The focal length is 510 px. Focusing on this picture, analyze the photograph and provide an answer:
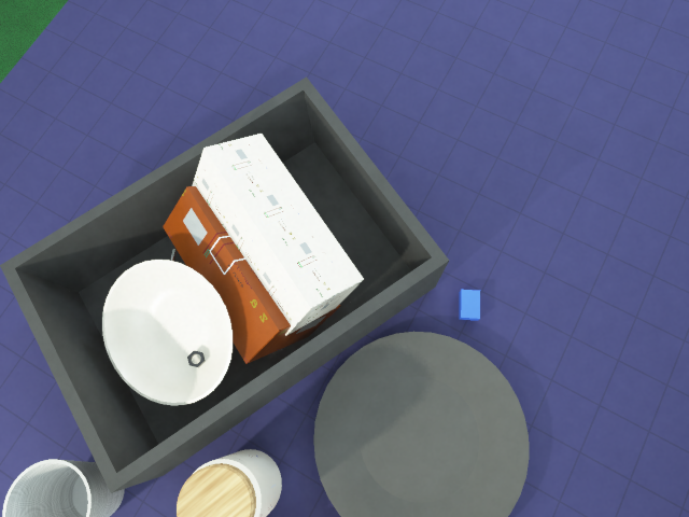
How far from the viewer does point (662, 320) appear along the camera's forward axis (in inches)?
23.23

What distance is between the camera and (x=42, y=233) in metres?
0.664

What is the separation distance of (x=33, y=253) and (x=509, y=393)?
527mm

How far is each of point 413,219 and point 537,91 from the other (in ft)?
1.025

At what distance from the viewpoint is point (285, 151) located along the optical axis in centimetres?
65.0

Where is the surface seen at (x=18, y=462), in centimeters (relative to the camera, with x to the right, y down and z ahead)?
(-37.6, 23.5, 58.6)

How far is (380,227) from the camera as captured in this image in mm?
629

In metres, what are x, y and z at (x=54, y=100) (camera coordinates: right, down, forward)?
(-0.411, -0.223, 0.720)

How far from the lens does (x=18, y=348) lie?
0.624 m

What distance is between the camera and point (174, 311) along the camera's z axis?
0.555m

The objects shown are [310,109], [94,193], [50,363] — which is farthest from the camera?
[94,193]

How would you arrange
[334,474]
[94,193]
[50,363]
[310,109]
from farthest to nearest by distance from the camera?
[94,193] → [310,109] → [334,474] → [50,363]

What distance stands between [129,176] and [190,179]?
0.506 ft

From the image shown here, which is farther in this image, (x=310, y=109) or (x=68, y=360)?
(x=310, y=109)

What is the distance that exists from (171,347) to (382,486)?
0.277 meters

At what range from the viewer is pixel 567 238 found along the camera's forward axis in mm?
623

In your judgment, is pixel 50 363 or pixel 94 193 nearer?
pixel 50 363

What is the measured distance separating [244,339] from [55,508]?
0.276 meters

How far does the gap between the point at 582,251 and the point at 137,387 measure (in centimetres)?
53.7

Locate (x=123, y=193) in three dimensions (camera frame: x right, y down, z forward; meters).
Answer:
(-0.235, -0.069, 0.541)

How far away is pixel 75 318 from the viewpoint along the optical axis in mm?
584

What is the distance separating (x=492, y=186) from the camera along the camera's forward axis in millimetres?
647

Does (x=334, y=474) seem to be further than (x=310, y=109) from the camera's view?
No
